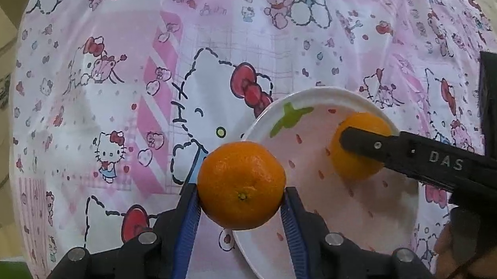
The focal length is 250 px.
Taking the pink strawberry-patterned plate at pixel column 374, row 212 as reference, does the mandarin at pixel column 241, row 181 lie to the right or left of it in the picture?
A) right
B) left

B)

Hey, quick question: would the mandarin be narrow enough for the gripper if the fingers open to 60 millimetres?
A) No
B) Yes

B)

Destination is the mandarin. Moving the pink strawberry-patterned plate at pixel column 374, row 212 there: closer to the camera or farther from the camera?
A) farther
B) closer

B)

